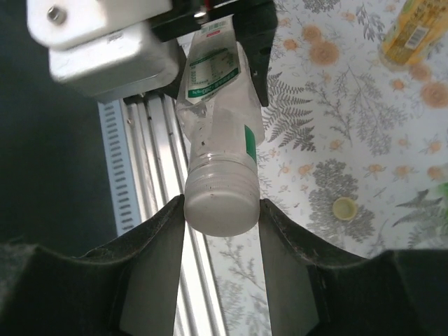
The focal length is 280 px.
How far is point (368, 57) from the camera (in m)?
0.426
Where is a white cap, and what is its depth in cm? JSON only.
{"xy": [218, 203], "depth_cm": 13.1}
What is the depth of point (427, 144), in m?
0.383
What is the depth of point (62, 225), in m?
0.440
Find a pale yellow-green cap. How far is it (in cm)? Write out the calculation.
Location: (344, 208)
Edges: (339, 219), (350, 197)
Apparent size = √((350 − 339)² + (219 − 197)²) = 25 px
True size ≈ 3.4 cm
Depth = focal length × true size / apparent size = 280 × 3.4 / 25 = 38.1 cm
